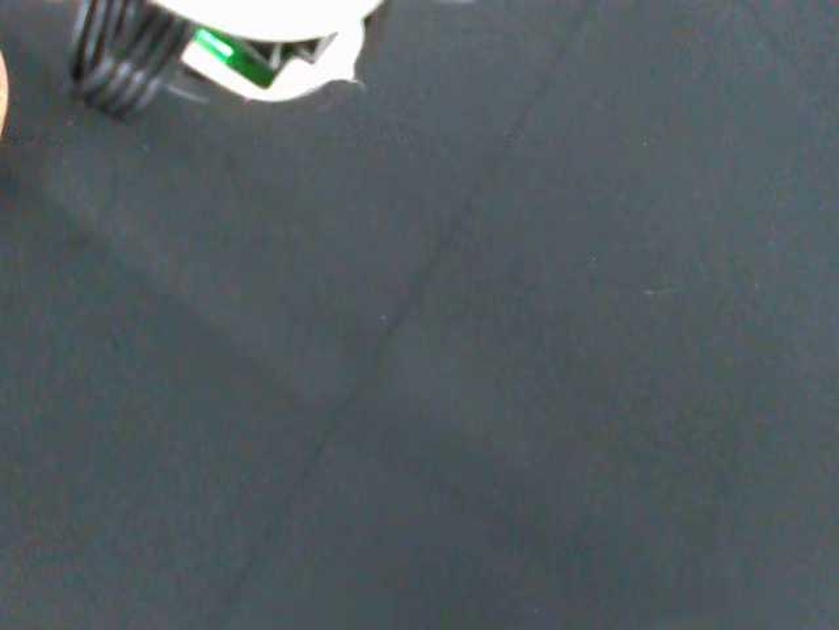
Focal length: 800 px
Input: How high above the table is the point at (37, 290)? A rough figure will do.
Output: Its height is 0.00 m.
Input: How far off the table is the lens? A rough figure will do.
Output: The camera is at 0.30 m.
